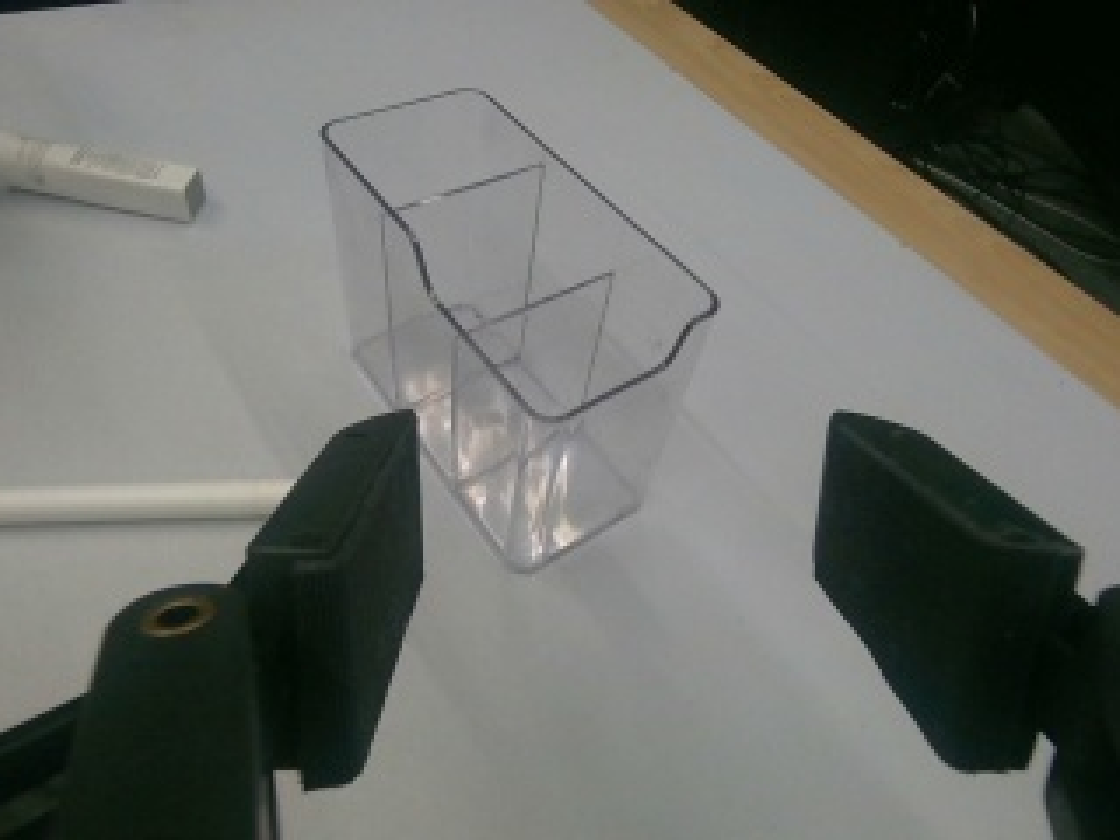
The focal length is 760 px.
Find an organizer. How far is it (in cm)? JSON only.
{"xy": [519, 323], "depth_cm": 23.4}
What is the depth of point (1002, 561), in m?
0.068
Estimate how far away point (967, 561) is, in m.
0.072
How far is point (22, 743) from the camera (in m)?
0.059
